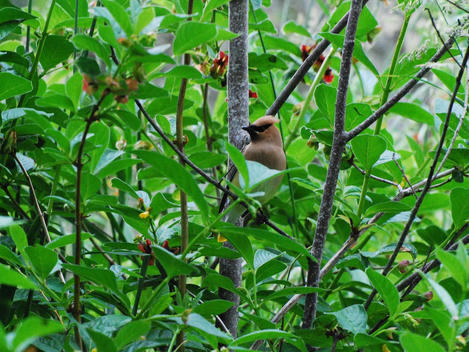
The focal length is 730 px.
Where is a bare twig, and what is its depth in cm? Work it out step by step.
Location: (79, 214)
Edge pixels: (76, 342), (106, 88)
Apparent span = sqrt((106 - 76)^2 + (342 - 88)^2) = 256 px
Actual span ≈ 24.9 cm
Distance from the camera = focal length * actual span / apparent span = 730 * 24.9 / 256 = 71.0 cm
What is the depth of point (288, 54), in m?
1.252
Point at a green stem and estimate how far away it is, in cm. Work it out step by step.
Location: (383, 101)
Edge pixels: (358, 215), (405, 16)
Apparent span = sqrt((405 - 358)^2 + (215 - 16)^2) = 204 px
Actual span ≈ 26.1 cm
Distance from the camera = focal length * actual span / apparent span = 730 * 26.1 / 204 = 93.4 cm
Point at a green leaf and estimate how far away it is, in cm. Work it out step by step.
Location: (267, 237)
Edge pixels: (218, 227), (314, 257)
Apparent span = sqrt((314 - 218)^2 + (257 - 227)^2) = 101 px
Actual span ≈ 9.6 cm
Distance from the camera = focal length * actual span / apparent span = 730 * 9.6 / 101 = 69.4 cm
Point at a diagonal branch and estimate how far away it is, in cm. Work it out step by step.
Location: (399, 93)
Edge pixels: (348, 140), (455, 40)
Apparent span = sqrt((455 - 348)^2 + (140 - 40)^2) = 146 px
Actual span ≈ 17.1 cm
Distance from the camera = focal length * actual span / apparent span = 730 * 17.1 / 146 = 85.5 cm
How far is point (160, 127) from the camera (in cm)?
100.0
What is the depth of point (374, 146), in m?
0.896
